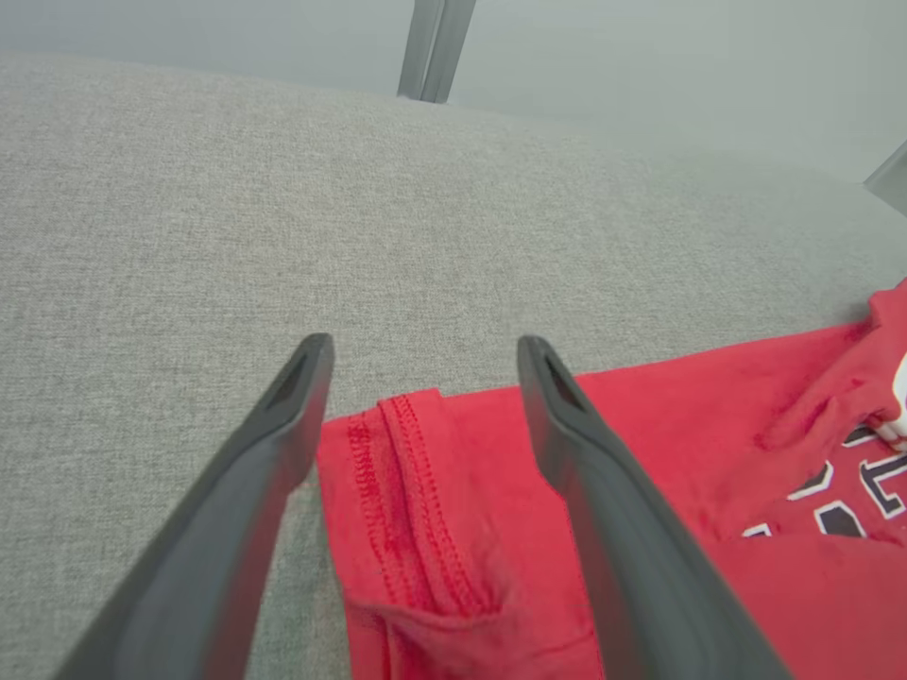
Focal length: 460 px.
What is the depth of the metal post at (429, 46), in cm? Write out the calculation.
Actual size ≈ 7.5 cm
Edge pixels: (407, 42), (461, 53)
Size in pixels = √((461 - 407)² + (53 - 42)²) = 55 px
Depth = focal length × actual size / size in pixels = 460 × 7.5 / 55 = 62.7 cm
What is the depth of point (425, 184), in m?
0.268
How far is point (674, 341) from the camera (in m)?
0.229
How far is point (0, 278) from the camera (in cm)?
17.0
